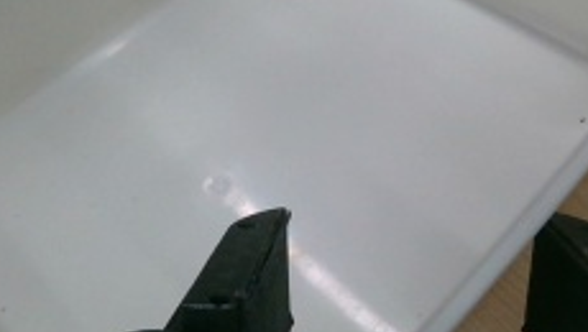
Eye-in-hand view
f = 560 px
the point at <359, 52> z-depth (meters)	0.222
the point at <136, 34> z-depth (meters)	0.243
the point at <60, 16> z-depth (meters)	0.225
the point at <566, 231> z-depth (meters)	0.083
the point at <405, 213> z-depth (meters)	0.179
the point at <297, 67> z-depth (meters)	0.223
